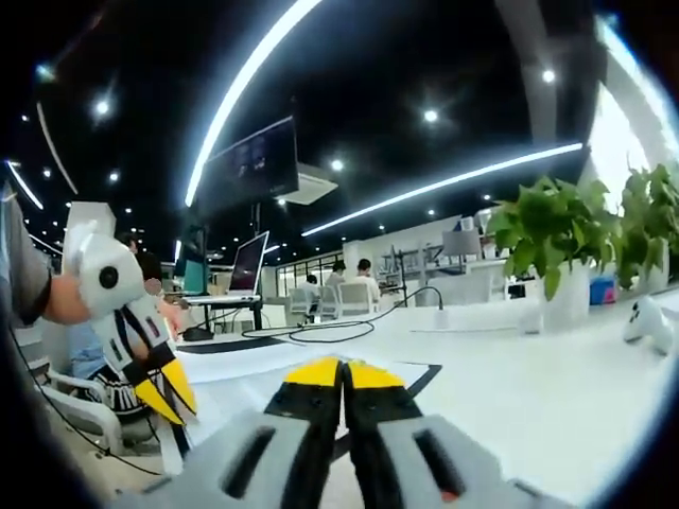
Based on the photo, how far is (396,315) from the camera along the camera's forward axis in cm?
93.0

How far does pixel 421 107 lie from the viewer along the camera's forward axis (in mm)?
2241

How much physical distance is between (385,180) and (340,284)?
7.478ft

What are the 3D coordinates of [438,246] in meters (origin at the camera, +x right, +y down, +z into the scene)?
(2.512, -0.259, 5.586)

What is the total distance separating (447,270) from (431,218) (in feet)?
5.143

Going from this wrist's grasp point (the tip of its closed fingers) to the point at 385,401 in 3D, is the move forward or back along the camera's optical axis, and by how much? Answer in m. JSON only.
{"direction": "back", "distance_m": 0.061}

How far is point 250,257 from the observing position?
86.4 centimetres

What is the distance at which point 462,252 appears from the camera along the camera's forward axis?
10.307 feet

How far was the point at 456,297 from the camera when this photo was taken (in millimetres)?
1262

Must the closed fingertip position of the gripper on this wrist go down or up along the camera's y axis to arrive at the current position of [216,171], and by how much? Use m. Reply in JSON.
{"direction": "up", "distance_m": 0.490}

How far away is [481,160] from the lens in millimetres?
3167

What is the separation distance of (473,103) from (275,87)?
7.928 feet

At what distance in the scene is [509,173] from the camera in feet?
11.112

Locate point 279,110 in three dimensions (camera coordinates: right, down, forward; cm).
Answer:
(-82.6, -184.9, 230.7)

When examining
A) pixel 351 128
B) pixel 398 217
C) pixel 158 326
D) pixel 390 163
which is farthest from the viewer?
pixel 398 217

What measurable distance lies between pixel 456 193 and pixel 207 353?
535.3 cm

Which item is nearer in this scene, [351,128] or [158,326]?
[158,326]

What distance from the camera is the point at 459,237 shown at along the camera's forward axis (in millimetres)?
3184

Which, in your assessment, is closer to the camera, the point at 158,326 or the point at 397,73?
the point at 158,326

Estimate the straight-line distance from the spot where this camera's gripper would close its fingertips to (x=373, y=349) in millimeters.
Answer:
330

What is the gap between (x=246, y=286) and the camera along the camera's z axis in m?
0.798

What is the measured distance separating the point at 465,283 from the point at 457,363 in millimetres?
1136

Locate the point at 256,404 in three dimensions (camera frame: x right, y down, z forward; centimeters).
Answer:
(-9.3, 15.7, 18.4)

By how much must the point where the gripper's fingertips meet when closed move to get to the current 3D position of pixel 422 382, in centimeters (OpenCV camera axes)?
(8.6, 10.1, 10.5)

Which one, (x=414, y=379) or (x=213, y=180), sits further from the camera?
(x=213, y=180)

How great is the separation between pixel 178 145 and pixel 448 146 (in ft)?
13.296

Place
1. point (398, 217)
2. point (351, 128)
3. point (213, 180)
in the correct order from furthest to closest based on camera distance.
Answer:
point (398, 217)
point (351, 128)
point (213, 180)
